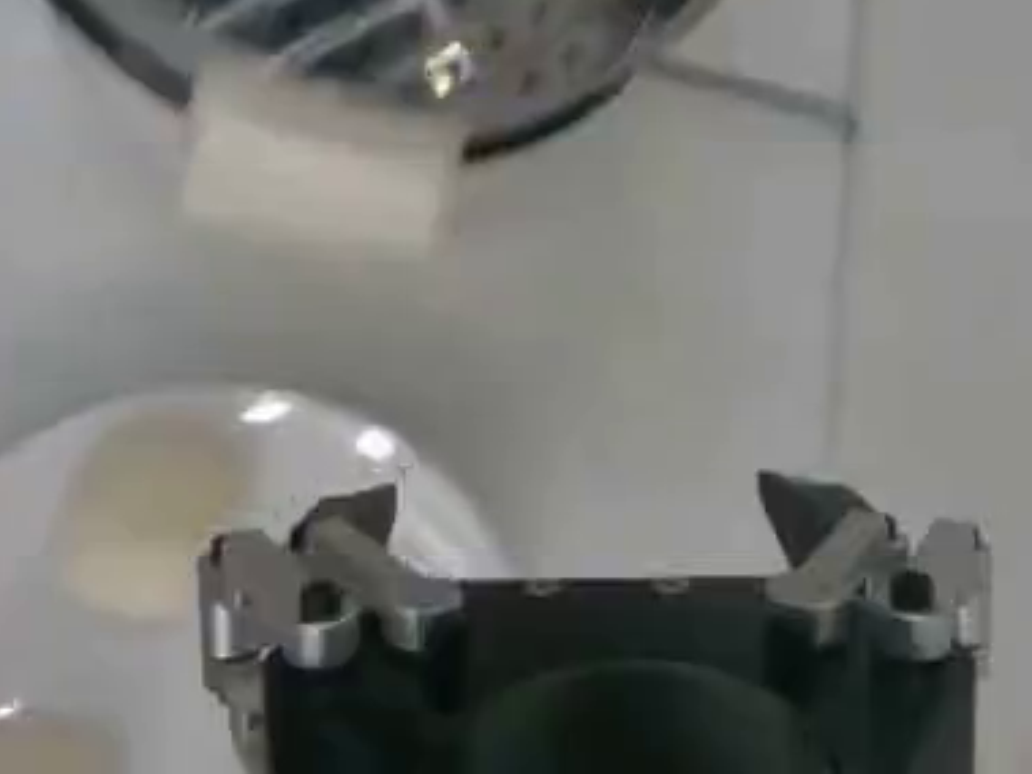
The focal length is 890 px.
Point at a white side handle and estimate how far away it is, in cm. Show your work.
Location: (322, 183)
Opposite edges: (188, 127), (450, 201)
Size in pixels = sqrt((450 - 188)^2 + (201 - 127)^2) = 272 px
True size: about 8.3 cm
Depth = focal length * true size / size in pixels = 890 * 8.3 / 272 = 27.2 cm
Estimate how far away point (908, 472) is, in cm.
57.5
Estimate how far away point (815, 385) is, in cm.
56.2
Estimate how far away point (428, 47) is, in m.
0.35
